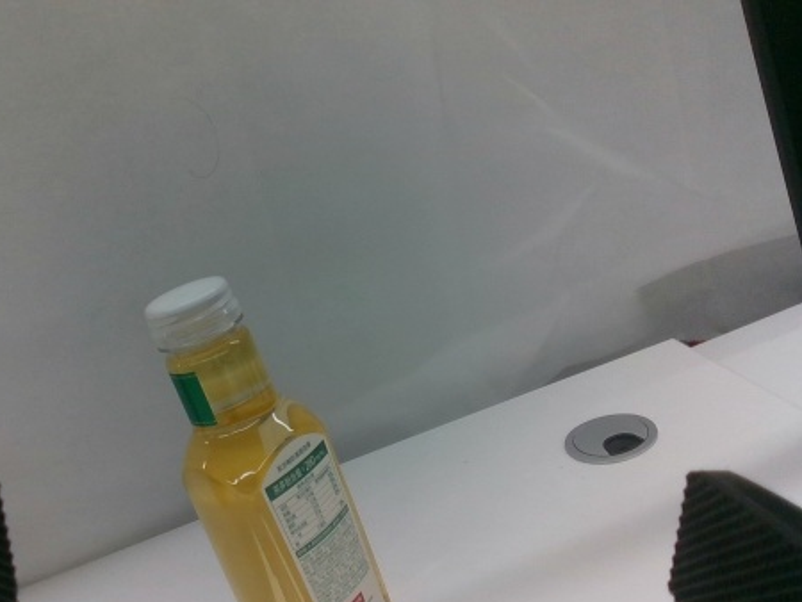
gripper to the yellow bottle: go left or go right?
left

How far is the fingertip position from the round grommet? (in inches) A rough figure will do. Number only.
17

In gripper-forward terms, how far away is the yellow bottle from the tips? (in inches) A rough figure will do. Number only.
8

